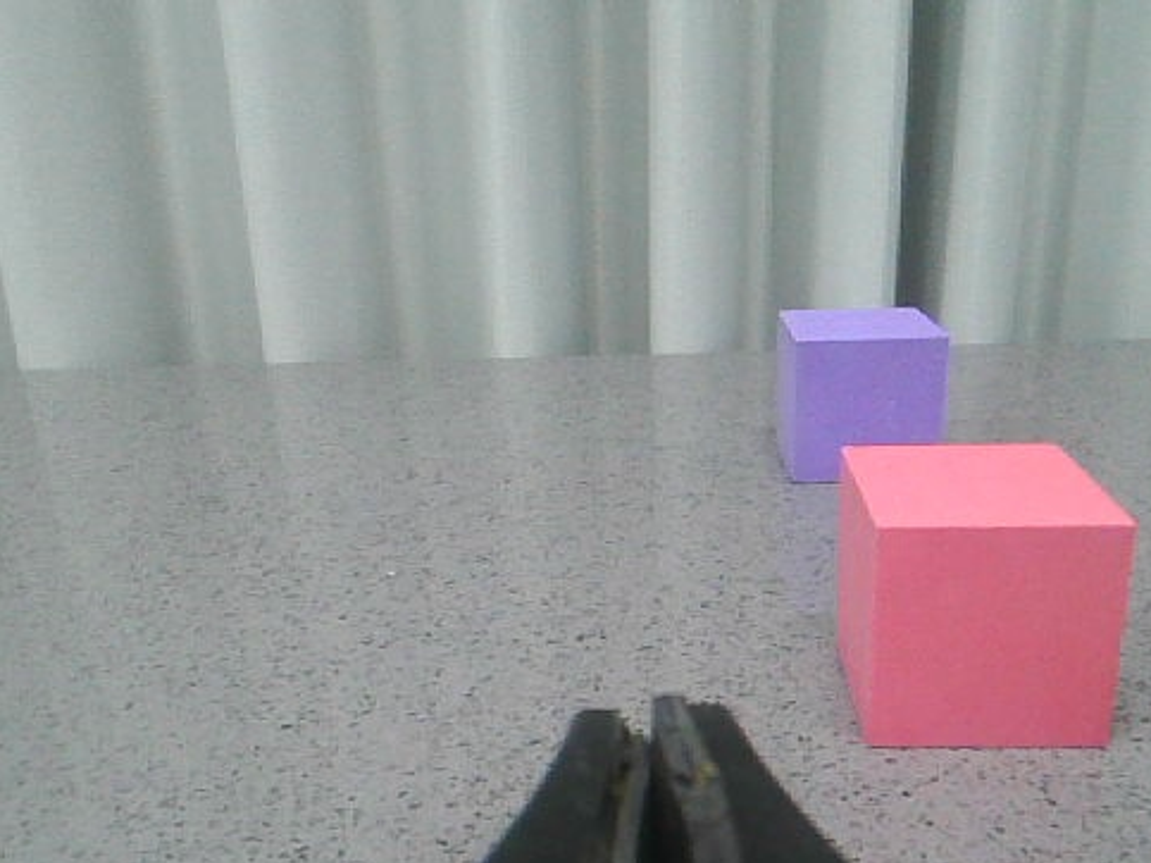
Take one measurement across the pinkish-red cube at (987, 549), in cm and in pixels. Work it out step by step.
Real span ≈ 8.2 cm
Opposite edges: (987, 444), (987, 744)
Span in pixels = 744 - 444 = 300 px
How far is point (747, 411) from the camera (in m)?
0.587
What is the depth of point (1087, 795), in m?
0.277
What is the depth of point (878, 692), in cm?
29.3
